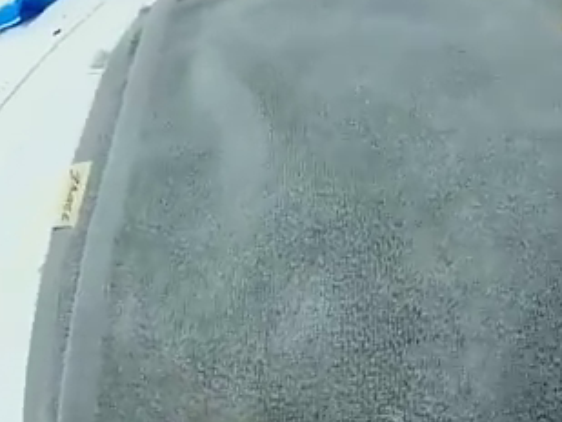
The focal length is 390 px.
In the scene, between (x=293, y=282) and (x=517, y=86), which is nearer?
(x=293, y=282)

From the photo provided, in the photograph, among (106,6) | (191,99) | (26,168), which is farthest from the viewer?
(106,6)

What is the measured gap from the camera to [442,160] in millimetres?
139

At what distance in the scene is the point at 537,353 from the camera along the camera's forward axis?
99 mm

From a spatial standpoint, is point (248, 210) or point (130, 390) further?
point (248, 210)

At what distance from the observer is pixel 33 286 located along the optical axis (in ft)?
0.521

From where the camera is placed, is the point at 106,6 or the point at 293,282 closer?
the point at 293,282

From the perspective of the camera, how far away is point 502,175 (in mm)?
132

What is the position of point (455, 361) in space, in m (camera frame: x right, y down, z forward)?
(0.055, 0.044, 0.104)

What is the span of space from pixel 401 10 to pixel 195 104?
12.9 centimetres

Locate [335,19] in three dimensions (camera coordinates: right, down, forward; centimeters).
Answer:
(3.2, -10.9, 19.8)

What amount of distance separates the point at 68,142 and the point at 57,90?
7.2 cm

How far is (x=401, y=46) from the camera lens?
17.6 cm

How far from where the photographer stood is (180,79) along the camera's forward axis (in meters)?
0.196

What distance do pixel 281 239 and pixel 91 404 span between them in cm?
9.3

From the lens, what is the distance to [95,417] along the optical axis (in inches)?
4.49

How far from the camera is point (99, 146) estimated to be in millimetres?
189

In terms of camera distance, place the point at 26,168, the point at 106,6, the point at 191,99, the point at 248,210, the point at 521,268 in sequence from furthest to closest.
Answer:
the point at 106,6 > the point at 26,168 > the point at 191,99 > the point at 248,210 > the point at 521,268

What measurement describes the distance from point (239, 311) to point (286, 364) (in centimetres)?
2.4

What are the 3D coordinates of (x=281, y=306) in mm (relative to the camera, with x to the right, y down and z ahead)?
(0, 31, 123)

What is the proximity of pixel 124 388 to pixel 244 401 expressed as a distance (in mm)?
45

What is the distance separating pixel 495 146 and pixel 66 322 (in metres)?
0.190

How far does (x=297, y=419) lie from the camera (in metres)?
0.105
